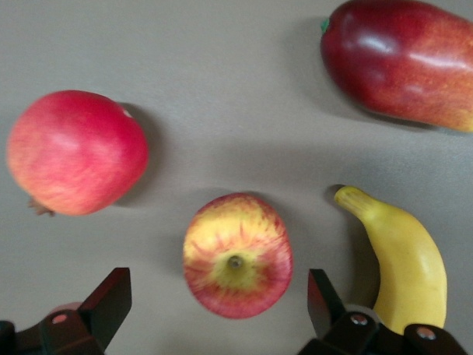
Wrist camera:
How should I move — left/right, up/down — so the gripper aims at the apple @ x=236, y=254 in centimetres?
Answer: Right: 0.9 cm, then up: 1.4 cm.
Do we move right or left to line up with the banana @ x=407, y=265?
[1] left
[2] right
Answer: [2] right
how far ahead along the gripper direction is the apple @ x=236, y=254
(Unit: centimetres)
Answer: 0.9 cm.
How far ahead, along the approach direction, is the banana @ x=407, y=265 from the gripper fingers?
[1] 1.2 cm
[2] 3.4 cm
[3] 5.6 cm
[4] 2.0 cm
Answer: [2] 3.4 cm
